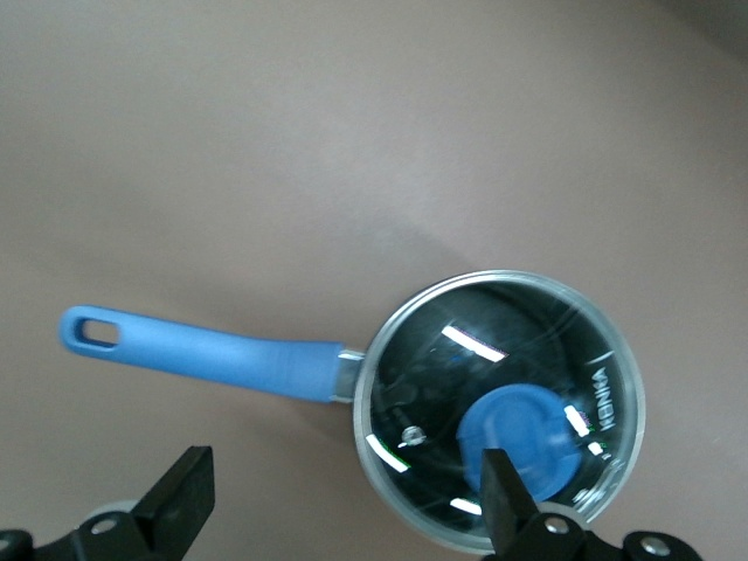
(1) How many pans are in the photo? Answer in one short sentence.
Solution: There is one pan in the photo.
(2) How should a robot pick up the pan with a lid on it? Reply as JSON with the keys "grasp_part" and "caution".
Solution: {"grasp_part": "the long handle", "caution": "keep the pan level so the lid does not slide off"}
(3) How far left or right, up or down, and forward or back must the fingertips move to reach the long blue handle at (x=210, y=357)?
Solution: 8.7 cm to the left, 1.2 cm up and 10.1 cm forward.
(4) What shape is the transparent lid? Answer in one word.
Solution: Round
